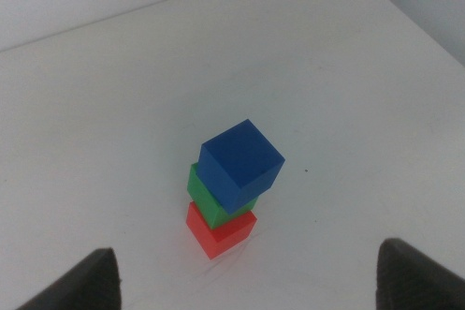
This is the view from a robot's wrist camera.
Is the green cube seen at (215, 215) less than 20 in from the gripper's fingertips?
A. Yes B. No
A.

Is the blue cube seen at (240, 160) less than 4 in from the gripper's fingertips?
A. No B. Yes
A.

